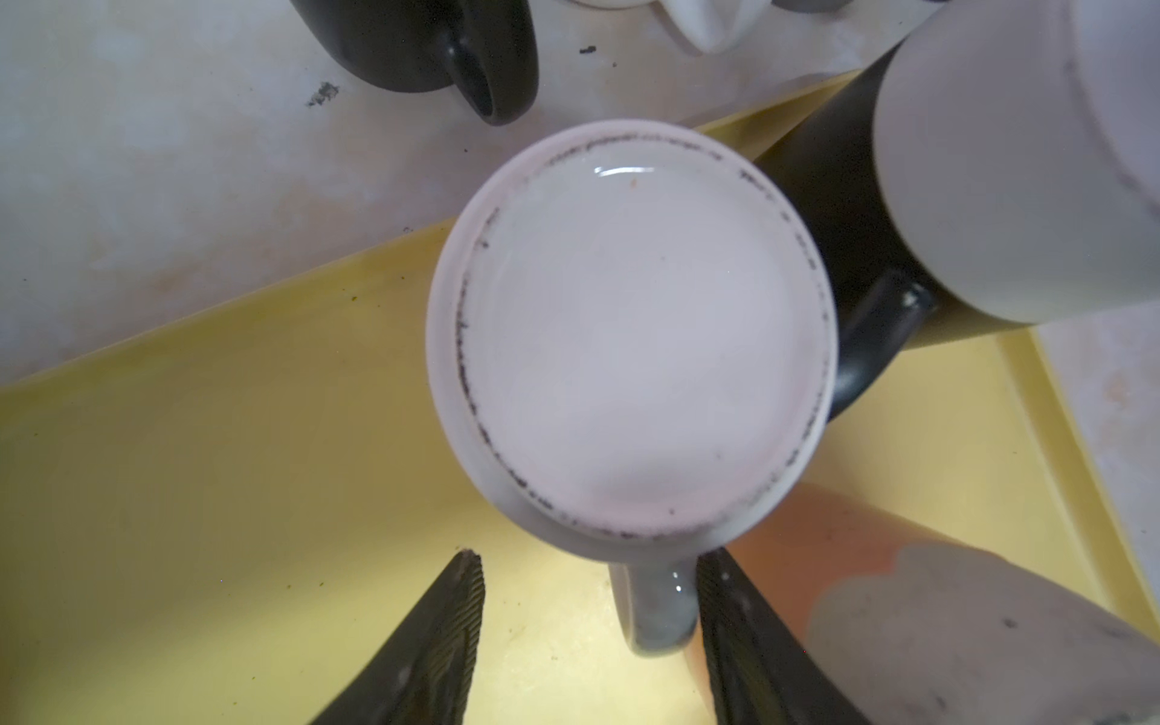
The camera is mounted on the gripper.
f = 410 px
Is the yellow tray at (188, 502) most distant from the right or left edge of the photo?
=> Right.
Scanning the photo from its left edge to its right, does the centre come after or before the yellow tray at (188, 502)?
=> After.
